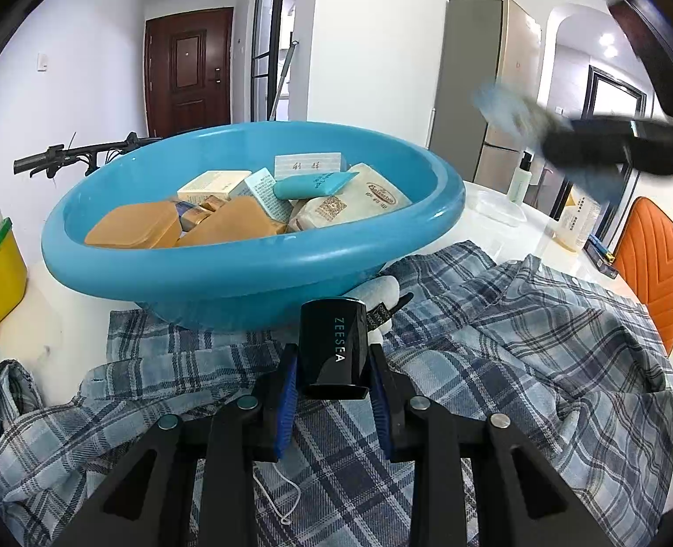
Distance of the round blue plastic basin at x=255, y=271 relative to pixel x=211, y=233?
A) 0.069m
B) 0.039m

A) 0.069m

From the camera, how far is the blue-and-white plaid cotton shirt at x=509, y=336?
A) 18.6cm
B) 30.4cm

A) 18.6cm

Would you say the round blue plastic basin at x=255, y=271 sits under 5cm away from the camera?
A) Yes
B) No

B) No

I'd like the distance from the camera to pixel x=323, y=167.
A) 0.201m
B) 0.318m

A) 0.201m

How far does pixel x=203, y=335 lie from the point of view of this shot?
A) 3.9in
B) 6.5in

B) 6.5in

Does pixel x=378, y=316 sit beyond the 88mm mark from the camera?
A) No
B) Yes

B) Yes

